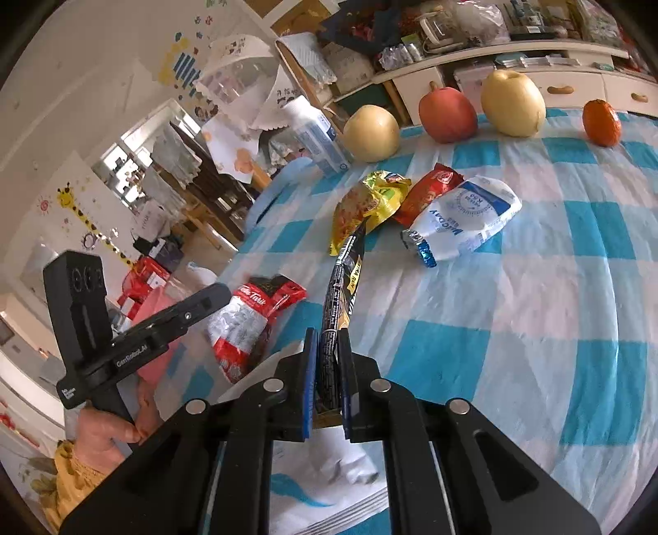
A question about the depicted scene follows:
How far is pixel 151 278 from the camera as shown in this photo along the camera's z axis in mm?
2463

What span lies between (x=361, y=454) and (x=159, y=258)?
10.802ft

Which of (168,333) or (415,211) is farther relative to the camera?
(415,211)

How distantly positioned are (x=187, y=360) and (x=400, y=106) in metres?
1.39

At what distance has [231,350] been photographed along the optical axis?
198 mm

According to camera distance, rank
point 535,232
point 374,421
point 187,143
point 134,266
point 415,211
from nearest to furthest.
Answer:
1. point 374,421
2. point 535,232
3. point 415,211
4. point 187,143
5. point 134,266

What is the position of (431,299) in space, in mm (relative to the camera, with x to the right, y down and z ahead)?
(66, 18, 158)

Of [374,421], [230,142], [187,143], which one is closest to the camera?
[374,421]

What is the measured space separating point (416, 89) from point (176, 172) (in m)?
1.41

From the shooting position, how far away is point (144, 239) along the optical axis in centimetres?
256.9

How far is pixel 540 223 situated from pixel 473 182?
6.4 centimetres

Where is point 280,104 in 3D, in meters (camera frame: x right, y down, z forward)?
(-0.261, -0.863, 1.080)

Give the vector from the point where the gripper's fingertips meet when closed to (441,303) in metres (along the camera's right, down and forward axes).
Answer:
(0.070, -0.017, 0.023)

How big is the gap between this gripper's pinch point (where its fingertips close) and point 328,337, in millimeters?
16

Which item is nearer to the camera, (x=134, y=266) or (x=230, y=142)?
(x=230, y=142)

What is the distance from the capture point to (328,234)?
0.908 feet

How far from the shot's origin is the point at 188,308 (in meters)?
0.16

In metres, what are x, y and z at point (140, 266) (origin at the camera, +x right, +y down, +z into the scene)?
(-2.317, -0.069, 2.455)

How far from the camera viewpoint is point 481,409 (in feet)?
0.32

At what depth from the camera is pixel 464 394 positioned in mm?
109

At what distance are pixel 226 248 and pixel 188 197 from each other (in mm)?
573

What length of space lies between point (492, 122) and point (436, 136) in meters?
0.08

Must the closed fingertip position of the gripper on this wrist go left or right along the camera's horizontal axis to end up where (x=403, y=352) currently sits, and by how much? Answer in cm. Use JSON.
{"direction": "right", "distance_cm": 4.4}

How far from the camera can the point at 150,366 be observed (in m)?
0.30

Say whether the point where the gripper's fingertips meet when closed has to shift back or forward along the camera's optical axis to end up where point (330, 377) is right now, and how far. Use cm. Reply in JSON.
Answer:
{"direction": "back", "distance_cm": 2.7}

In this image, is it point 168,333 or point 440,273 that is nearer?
point 168,333

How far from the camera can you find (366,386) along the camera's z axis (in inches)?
3.08
